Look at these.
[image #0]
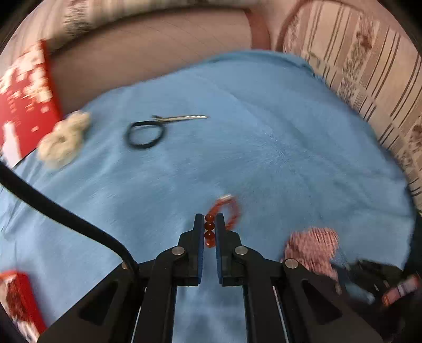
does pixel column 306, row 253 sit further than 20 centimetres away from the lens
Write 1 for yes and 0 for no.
0

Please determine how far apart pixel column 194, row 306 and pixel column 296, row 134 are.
Approx. 26.4 centimetres

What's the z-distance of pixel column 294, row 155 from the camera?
Approx. 20.1 centimetres

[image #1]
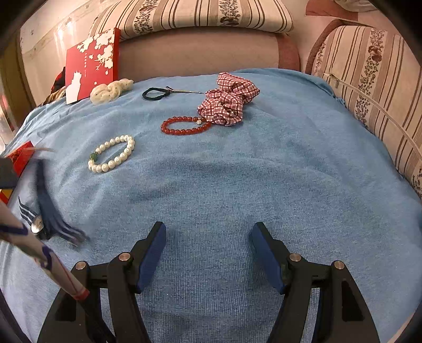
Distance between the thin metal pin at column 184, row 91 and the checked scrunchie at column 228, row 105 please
Approx. 16.3 centimetres

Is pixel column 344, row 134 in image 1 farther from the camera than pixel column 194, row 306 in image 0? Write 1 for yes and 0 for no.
1

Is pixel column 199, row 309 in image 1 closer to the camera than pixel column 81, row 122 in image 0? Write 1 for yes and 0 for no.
1

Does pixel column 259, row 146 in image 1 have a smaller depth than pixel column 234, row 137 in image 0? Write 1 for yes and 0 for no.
1

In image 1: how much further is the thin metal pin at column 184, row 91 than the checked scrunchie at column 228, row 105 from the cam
Approx. 11.0 centimetres

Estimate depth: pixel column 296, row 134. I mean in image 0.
Approx. 22.1 centimetres

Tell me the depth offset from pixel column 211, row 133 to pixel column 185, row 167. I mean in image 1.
Approx. -4.2 centimetres

